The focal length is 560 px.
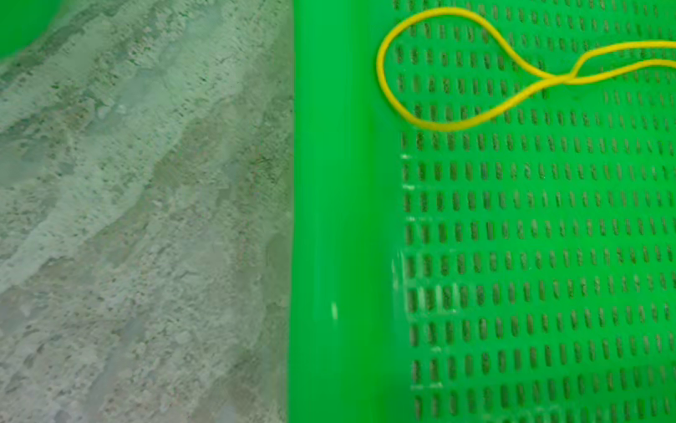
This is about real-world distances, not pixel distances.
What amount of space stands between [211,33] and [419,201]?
9.9cm

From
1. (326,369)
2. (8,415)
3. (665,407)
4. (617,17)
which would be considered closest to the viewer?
(326,369)

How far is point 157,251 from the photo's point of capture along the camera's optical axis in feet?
0.683

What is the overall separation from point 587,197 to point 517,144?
0.127ft

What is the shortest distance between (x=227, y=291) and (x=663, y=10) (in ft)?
0.797

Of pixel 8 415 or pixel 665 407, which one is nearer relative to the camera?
pixel 8 415

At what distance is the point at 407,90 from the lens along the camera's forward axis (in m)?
0.227

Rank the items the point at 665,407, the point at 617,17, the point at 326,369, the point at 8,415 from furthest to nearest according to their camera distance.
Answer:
the point at 617,17 → the point at 665,407 → the point at 8,415 → the point at 326,369

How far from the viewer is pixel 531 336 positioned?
215mm

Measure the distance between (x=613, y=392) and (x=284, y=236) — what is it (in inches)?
5.65

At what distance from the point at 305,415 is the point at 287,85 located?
13.4 cm

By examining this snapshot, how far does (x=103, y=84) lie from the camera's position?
8.51 inches

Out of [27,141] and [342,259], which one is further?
[27,141]

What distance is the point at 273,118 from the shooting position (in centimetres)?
22.2

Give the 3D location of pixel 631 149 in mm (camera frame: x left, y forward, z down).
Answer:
(-137, 238, -27)

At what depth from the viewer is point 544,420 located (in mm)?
210

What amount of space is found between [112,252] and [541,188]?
0.160m

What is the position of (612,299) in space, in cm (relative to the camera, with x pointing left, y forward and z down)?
(-11.6, 22.3, 3.6)

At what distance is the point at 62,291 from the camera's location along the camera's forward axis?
20.3 centimetres

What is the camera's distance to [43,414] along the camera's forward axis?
19.6cm

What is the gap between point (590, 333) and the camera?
8.63 inches

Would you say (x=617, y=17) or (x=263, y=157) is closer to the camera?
(x=263, y=157)

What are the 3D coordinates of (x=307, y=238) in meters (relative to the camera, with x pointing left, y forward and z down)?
(0.005, 0.128, 0.005)
